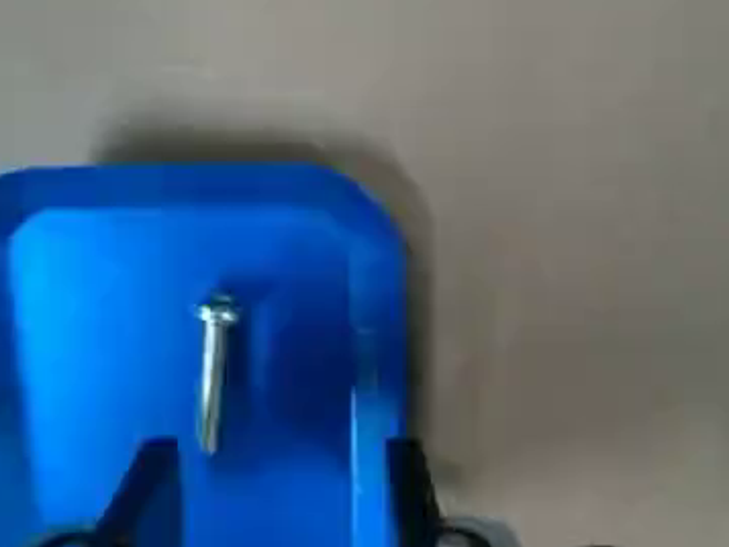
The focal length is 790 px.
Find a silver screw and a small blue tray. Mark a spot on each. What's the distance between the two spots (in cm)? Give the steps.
Silver screw: at (217, 313), depth ~ 15.8 cm
Small blue tray: at (82, 270), depth ~ 16.5 cm
Difference in the image plane ~ 3.0 cm
Depth difference = 16.5 - 15.8 = 0.7 cm
Total distance = sqrt(difference in the image plane**2 + depth difference**2) = sqrt(3.0**2 + 0.7**2) = 3.1 cm
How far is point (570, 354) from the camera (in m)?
0.151
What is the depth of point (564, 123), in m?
0.143
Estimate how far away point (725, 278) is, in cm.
14.1
